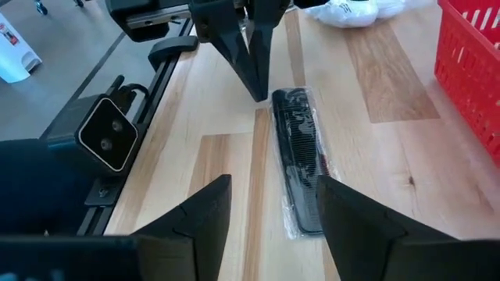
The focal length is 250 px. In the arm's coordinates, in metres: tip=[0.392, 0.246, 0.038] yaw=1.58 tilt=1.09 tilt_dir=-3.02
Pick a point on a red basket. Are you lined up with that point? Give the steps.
Red basket: at (467, 59)
Spot straight below the gripper: (286, 230)
Offset right in the picture ≈ 0.120 m
Offset up in the picture ≈ 0.078 m
Picture right, in the arm's axes = (cos(yaw), sin(yaw)) = (cos(1.58), sin(1.58)) = (-0.009, 1.000)
Picture up, in the arm's axes = (-sin(yaw), cos(yaw)) = (-1.000, -0.009)
Move = offset right × picture right + offset up × picture up = 0.120 × (-0.009, 1.000) + 0.078 × (-1.000, -0.009) = (-0.079, 0.119) m
Target = tip + move = (0.392, 0.246) + (-0.079, 0.119) = (0.313, 0.365) m
Length of the move = √((-0.079)² + 0.119²) = 0.143 m
Lined up (within 0.02 m)? 0.143 ≥ 0.02, so no
